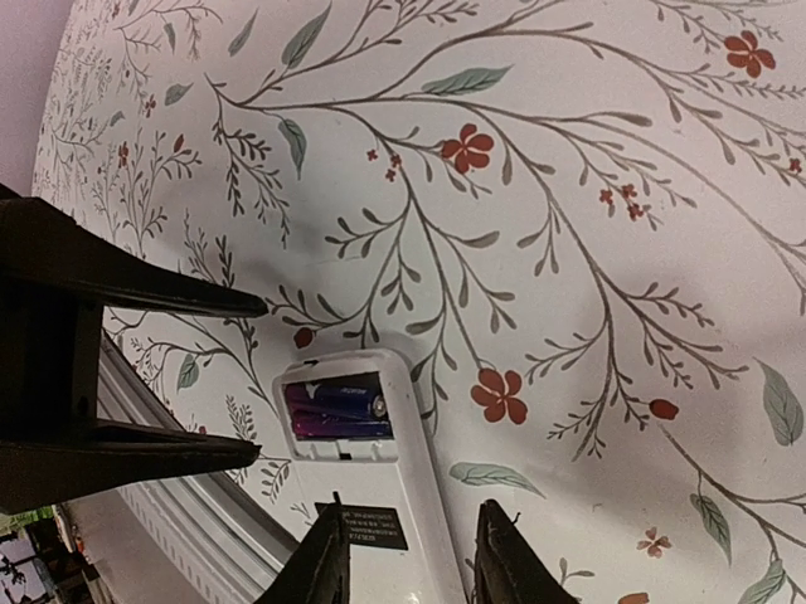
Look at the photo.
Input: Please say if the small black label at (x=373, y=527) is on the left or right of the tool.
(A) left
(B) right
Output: (A) left
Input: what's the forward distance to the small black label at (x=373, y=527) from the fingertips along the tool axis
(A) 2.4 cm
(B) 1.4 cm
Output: (A) 2.4 cm
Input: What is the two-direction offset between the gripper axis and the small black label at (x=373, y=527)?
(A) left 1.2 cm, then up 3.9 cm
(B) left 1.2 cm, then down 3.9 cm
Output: (B) left 1.2 cm, then down 3.9 cm
